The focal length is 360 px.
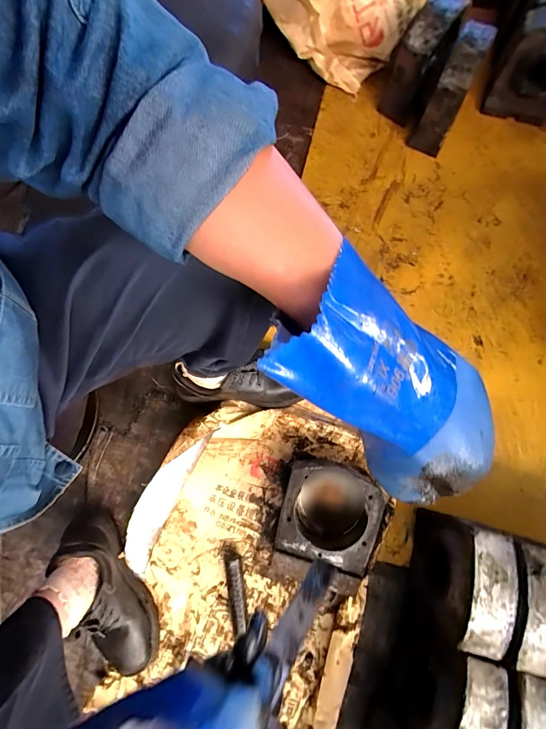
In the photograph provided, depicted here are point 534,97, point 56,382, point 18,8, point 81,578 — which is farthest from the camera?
point 534,97

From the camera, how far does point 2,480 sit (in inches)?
9.88

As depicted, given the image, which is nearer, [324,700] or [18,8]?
[18,8]

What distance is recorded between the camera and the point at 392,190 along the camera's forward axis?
0.754 m

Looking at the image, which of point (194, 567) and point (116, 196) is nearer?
point (116, 196)

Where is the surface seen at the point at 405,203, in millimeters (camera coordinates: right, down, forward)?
(277, -338, 753)

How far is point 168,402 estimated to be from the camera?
698 millimetres

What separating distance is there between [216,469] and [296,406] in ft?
0.605

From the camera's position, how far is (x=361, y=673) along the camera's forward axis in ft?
1.966

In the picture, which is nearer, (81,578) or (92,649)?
(81,578)

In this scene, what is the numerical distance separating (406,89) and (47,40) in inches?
30.71

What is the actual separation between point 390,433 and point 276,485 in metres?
0.478

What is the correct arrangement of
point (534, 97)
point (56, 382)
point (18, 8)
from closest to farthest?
1. point (18, 8)
2. point (56, 382)
3. point (534, 97)

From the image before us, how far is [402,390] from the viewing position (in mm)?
198

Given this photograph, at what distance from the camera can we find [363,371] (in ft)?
0.599

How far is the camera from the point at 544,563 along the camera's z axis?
475 mm

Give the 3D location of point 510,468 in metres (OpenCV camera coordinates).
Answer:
(0.429, 0.187, 0.649)

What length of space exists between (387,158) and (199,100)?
716 mm

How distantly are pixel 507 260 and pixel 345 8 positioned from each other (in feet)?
1.973

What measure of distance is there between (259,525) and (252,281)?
0.533 m

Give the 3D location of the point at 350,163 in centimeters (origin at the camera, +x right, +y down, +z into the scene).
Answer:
(17.0, -43.9, 78.7)

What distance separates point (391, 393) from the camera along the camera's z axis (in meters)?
0.194

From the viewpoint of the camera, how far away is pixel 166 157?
0.616 feet
